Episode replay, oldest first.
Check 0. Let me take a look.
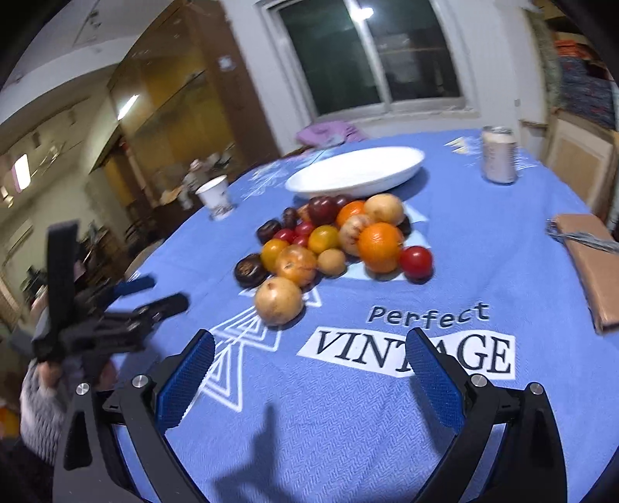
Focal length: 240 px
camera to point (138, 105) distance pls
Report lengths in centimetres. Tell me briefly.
The range from the camera to point (138, 105) is 116.7 cm.
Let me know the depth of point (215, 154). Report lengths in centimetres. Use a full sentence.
From the viewpoint of this photo, point (215, 154) is 168.7 cm away.
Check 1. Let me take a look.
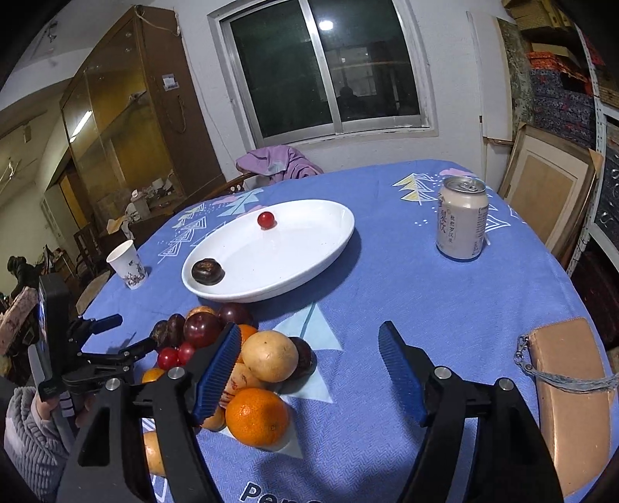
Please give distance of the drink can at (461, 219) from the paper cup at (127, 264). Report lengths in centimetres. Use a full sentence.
Between the drink can at (461, 219) and the paper cup at (127, 264), the distance is 54.1 cm.
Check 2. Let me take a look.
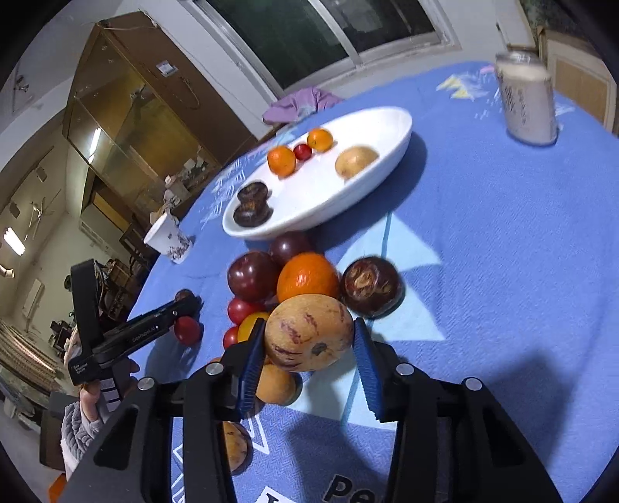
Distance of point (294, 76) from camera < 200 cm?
Yes
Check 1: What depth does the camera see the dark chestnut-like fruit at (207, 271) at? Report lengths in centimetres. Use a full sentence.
From the lens, the dark chestnut-like fruit at (207, 271) is about 29.9 cm away.
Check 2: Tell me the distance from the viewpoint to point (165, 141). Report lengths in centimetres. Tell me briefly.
The distance from the camera to point (165, 141) is 111.9 cm.
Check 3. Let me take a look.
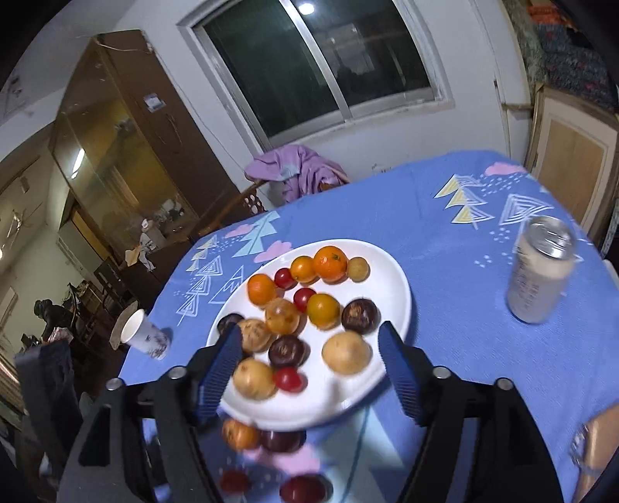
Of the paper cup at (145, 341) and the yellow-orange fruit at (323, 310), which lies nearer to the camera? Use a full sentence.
Of the paper cup at (145, 341) and the yellow-orange fruit at (323, 310), the camera is closer to the yellow-orange fruit.
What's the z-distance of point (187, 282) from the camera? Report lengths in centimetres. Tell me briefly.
The distance from the camera to point (187, 282) is 52.9 cm.
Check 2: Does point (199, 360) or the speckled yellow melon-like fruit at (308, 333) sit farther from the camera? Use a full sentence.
Comparing how far point (199, 360) and the speckled yellow melon-like fruit at (308, 333) are from the camera, the farther is point (199, 360).
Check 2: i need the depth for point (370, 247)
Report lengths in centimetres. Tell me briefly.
Looking through the camera, point (370, 247) is about 18.2 cm away.
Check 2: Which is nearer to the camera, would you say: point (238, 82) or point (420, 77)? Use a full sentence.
Of point (238, 82) and point (420, 77), the shallower in depth is point (420, 77).
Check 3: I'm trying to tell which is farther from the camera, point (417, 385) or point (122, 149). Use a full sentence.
In terms of distance to the camera, between point (417, 385) and point (122, 149) the larger belongs to point (122, 149).
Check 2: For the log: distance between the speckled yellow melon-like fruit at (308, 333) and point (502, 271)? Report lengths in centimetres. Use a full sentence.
In the real scene, the speckled yellow melon-like fruit at (308, 333) and point (502, 271) are separated by 12.0 cm, point to point.
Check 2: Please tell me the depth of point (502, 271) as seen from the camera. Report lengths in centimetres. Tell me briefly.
The depth at point (502, 271) is 11.0 cm.
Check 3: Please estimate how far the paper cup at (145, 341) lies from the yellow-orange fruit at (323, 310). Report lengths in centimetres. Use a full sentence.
The real-world distance between the paper cup at (145, 341) and the yellow-orange fruit at (323, 310) is approximately 32.8 cm.
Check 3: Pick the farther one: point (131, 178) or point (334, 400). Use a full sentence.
Ranking point (131, 178) and point (334, 400) by depth, the farther comes out as point (131, 178).
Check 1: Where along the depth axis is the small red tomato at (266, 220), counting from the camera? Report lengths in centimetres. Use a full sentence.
The camera's distance to the small red tomato at (266, 220) comes out to 40.2 cm.
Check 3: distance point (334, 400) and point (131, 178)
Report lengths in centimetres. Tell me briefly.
The distance of point (334, 400) from point (131, 178) is about 157.9 cm.
